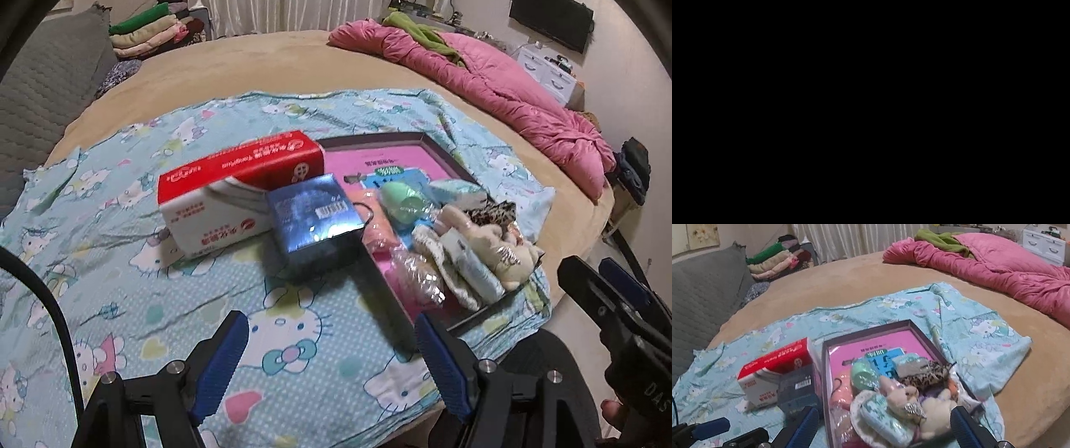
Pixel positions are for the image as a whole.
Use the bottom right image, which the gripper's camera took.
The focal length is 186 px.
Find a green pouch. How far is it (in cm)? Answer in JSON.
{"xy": [864, 375], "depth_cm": 30.3}
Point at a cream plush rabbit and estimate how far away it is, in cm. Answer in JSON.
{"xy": [905, 395], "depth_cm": 23.0}
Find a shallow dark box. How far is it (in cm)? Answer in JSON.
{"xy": [827, 391], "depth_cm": 32.6}
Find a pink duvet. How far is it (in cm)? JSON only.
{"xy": [1009, 278], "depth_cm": 55.4}
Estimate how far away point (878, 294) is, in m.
0.700
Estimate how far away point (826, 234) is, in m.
2.196
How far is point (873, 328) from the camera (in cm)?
44.5
